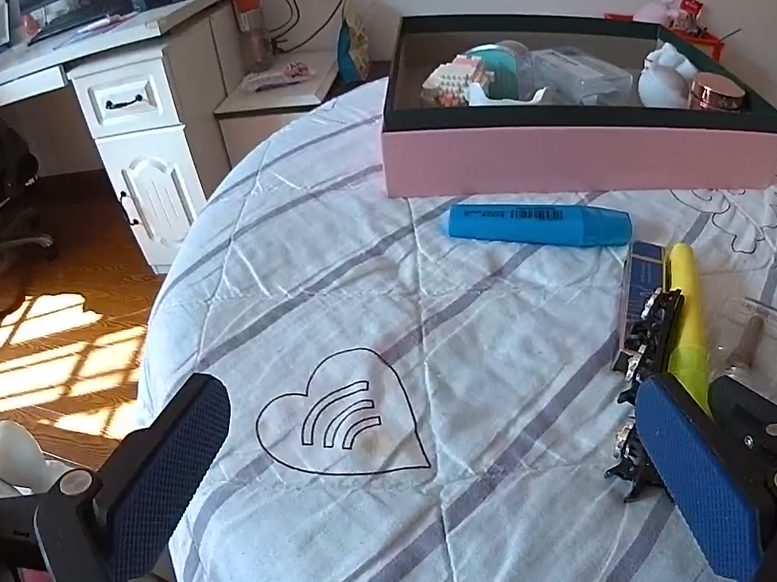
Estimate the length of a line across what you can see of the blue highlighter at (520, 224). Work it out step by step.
Physical size ≈ 10.4 cm
Edge pixels: (448, 224), (631, 226)
Apparent size = √((631 - 448)² + (226 - 224)²) = 183 px
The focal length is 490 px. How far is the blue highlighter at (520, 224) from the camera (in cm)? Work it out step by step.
Distance from the camera = focal length · physical size / apparent size = 490 · 10.4 / 183 = 27.8 cm
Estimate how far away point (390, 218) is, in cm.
28.8
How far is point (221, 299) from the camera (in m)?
0.239
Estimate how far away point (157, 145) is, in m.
1.052
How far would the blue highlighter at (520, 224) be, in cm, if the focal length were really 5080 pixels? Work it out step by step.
Distance from the camera = focal length · physical size / apparent size = 5080 · 10.4 / 183 = 288.7 cm
